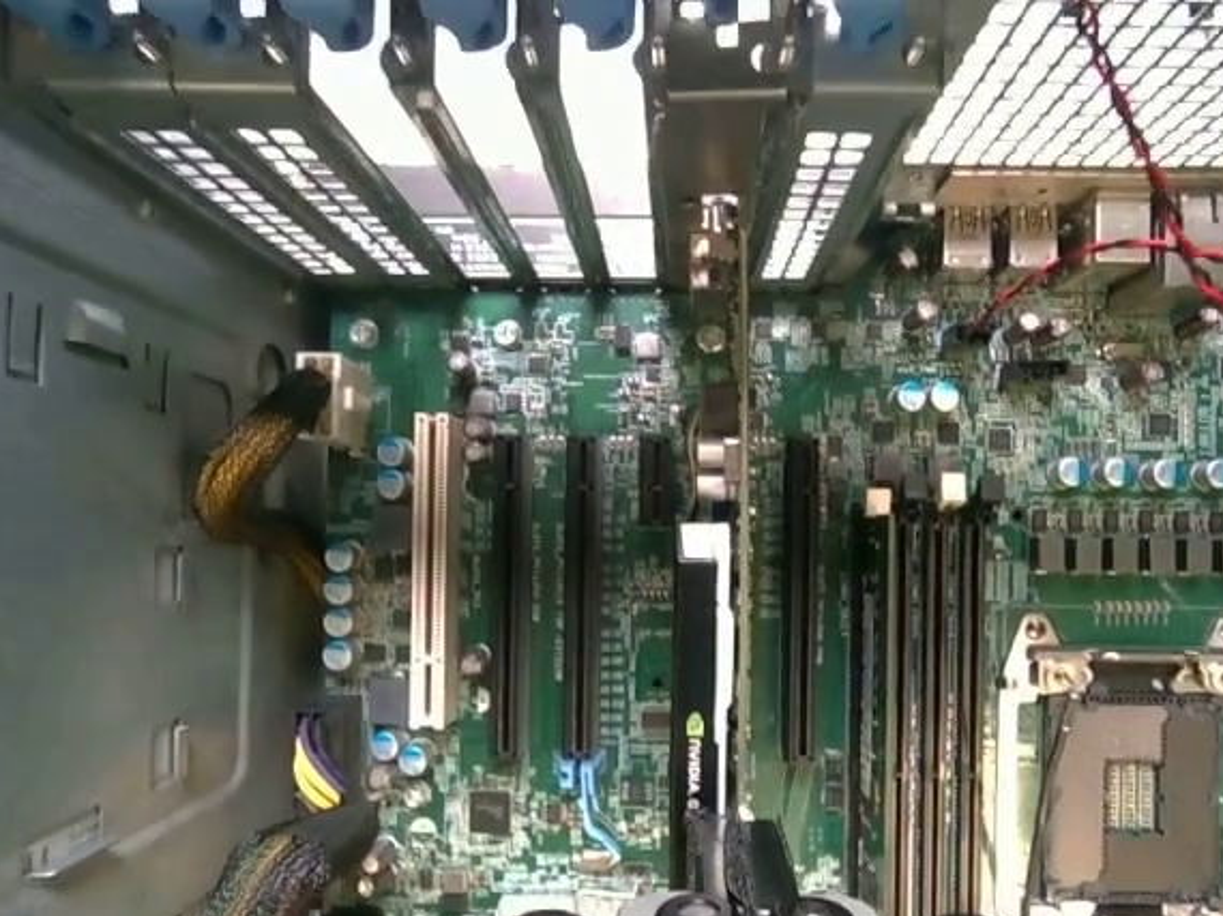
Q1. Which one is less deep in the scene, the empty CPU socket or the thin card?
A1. The thin card

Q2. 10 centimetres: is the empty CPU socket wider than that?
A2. No

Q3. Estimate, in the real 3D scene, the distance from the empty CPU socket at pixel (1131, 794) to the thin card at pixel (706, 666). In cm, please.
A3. Around 14.9 centimetres

